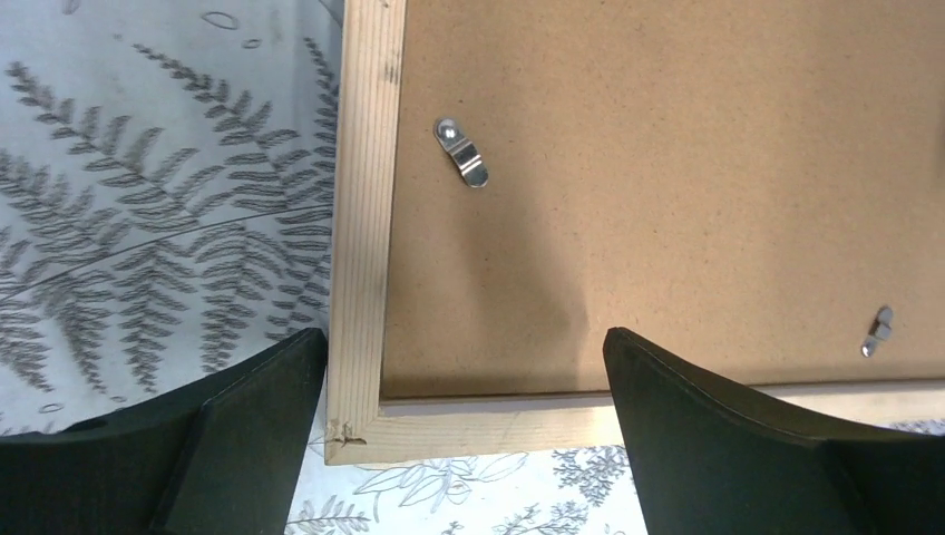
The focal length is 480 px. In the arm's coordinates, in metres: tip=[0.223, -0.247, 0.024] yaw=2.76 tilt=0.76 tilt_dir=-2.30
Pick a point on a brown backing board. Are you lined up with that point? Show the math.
Brown backing board: pixel (707, 211)
Where the gripper would land if lowered straight down: (461, 326)
Gap right in the picture ≈ 0.092 m
Gap up in the picture ≈ 0.036 m
Picture right, in the arm's axes = (cos(yaw), sin(yaw)) = (cos(2.76), sin(2.76)) = (-0.928, 0.372)
Picture up, in the arm's axes = (-sin(yaw), cos(yaw)) = (-0.372, -0.928)
Move = gap right × picture right + gap up × picture up = 0.092 × (-0.928, 0.372) + 0.036 × (-0.372, -0.928) = (-0.099, 0.001) m
New position = tip + move = (0.223, -0.247) + (-0.099, 0.001) = (0.124, -0.246) m
Length of the move = √((-0.099)² + 0.001²) = 0.099 m
Lined up (within 0.02 m)? 0.099 ≥ 0.02, so no
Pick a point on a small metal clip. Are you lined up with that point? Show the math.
Small metal clip: pixel (457, 145)
Where the gripper would land if lowered straight down: (461, 326)
Gap right in the picture ≈ -0.001 m
Gap up in the picture ≈ 0.057 m
Picture right, in the arm's axes = (cos(yaw), sin(yaw)) = (cos(2.76), sin(2.76)) = (-0.928, 0.372)
Picture up, in the arm's axes = (-sin(yaw), cos(yaw)) = (-0.372, -0.928)
Move = gap right × picture right + gap up × picture up = -0.001 × (-0.928, 0.372) + 0.057 × (-0.372, -0.928) = (-0.020, -0.053) m
New position = tip + move = (0.223, -0.247) + (-0.020, -0.053) = (0.203, -0.300) m
Length of the move = √((-0.020)² + (-0.053)²) = 0.057 m
Lined up (within 0.02 m)? 0.057 ≥ 0.02, so no
